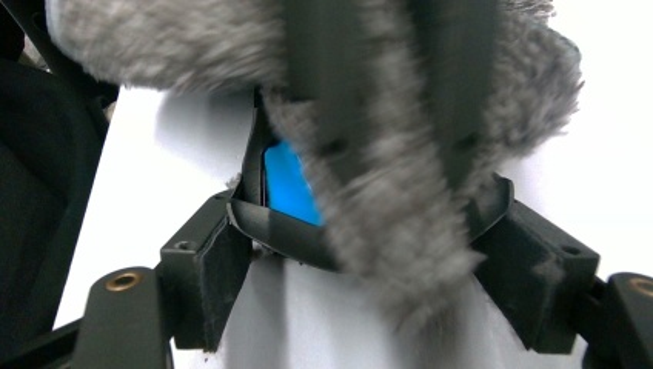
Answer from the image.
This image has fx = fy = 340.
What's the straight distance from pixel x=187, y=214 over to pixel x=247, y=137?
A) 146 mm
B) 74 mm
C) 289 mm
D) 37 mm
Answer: D
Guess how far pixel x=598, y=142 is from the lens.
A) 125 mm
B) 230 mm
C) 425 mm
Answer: A
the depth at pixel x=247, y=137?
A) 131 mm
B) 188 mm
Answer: A
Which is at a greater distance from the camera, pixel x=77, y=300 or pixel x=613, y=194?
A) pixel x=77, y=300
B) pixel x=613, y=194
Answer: B
